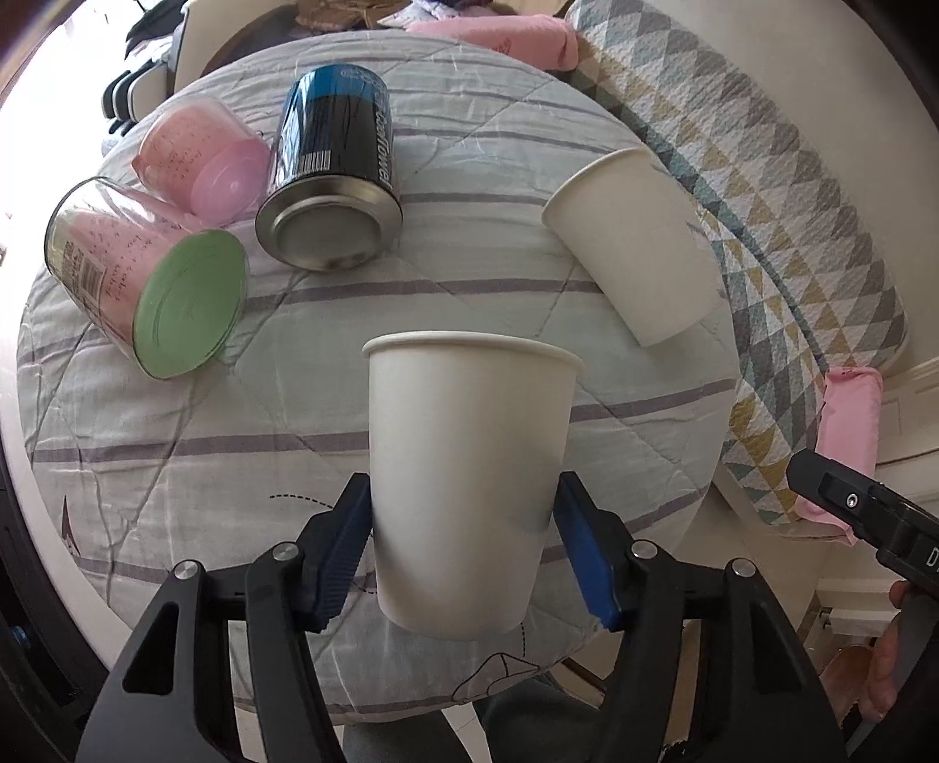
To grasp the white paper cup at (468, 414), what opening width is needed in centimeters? The physical width of the white paper cup at (468, 414) comes out to 5.3 cm.
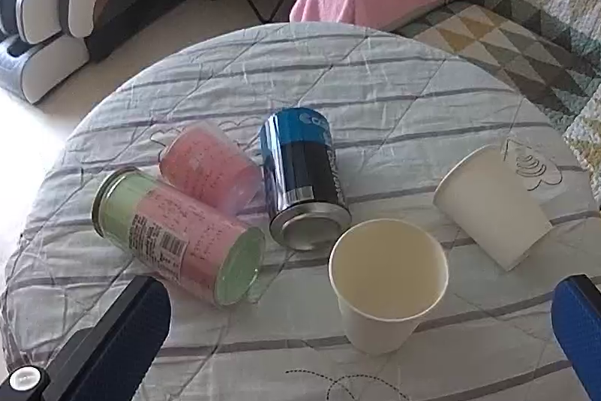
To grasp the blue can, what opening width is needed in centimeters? The physical width of the blue can comes out to 5.9 cm.
